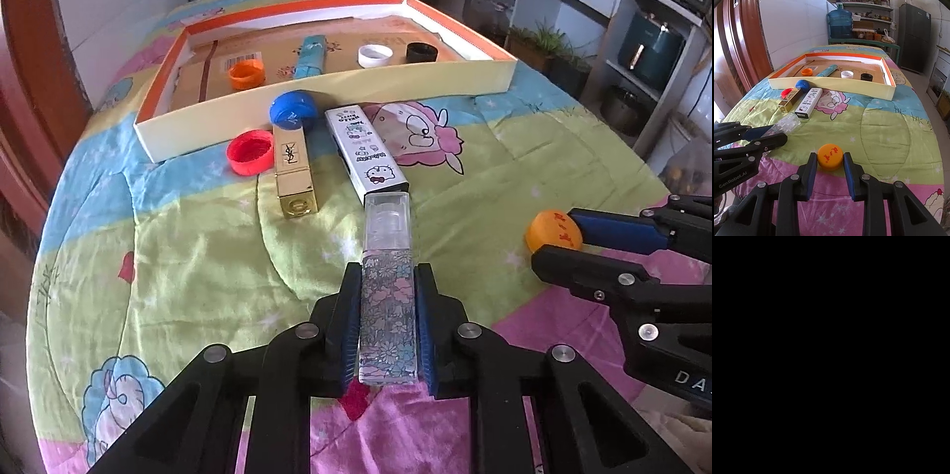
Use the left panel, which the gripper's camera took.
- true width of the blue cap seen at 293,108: 29 millimeters
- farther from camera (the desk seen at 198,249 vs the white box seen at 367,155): The white box
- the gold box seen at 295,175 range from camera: 146 millimeters
